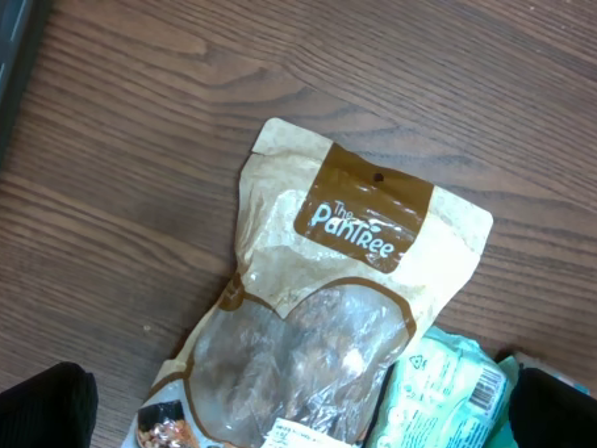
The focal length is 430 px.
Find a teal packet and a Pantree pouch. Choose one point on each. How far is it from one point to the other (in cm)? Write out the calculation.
Teal packet: pixel (443, 402), depth: about 27.0 cm
Pantree pouch: pixel (358, 241), depth: about 25.1 cm
Difference across the image: about 11.8 cm
Depth difference = 27.0 - 25.1 = 1.9 cm
Distance = sqrt(difference across the image^2 + depth difference^2) = sqrt(11.8^2 + 1.9^2) = 12.0 cm
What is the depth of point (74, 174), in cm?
26.6
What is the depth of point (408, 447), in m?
0.268
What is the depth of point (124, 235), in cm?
27.0
